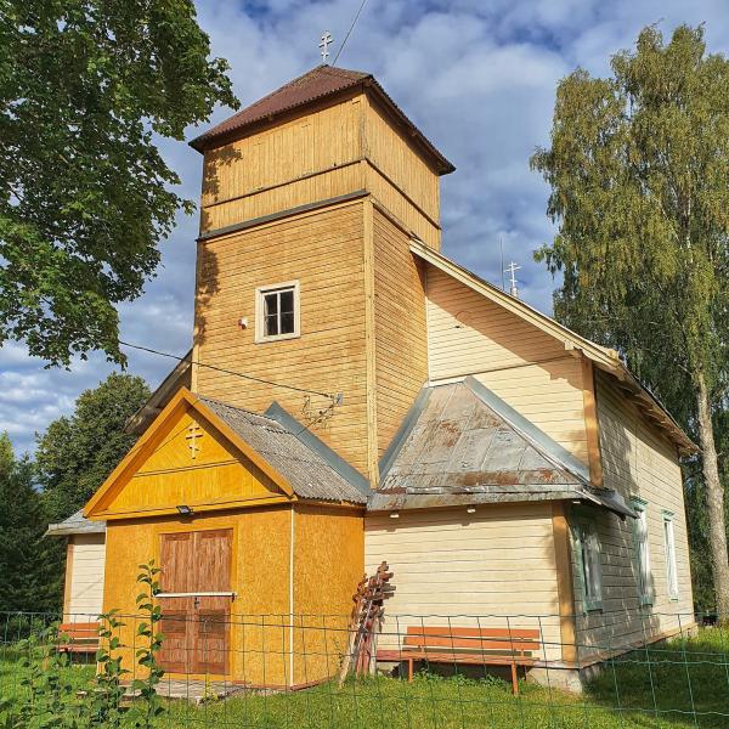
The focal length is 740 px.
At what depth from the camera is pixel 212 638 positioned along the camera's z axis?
10336 millimetres

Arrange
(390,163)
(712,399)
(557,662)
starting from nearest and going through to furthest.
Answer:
(557,662)
(390,163)
(712,399)

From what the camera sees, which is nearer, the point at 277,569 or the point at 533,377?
the point at 277,569

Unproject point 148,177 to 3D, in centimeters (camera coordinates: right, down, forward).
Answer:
(-442, -382, 1524)

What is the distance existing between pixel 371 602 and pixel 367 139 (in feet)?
26.2

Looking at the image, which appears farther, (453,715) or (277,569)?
(277,569)

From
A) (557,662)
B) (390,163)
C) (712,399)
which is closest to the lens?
(557,662)

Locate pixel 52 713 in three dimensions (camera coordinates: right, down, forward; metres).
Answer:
(-2.04, 2.28, 4.86)

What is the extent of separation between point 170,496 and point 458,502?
4.28 metres

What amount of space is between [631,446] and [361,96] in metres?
8.44

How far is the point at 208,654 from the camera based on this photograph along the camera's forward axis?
10.2 m

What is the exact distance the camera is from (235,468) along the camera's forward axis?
34.7 feet

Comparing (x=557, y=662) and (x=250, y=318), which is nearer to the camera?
(x=557, y=662)

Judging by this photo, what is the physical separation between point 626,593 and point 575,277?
1117 centimetres

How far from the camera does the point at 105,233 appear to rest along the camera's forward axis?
14523mm

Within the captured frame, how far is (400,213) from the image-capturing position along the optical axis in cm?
1445

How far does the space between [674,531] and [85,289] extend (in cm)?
1408

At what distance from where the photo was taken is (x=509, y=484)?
34.6 feet

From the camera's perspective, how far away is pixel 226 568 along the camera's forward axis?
10.5 meters

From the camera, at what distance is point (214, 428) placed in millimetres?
10922

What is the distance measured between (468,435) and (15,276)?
804 centimetres

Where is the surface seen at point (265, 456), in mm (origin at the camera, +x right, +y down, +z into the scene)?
(-1364, 1264, 10242)

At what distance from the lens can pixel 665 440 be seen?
712 inches
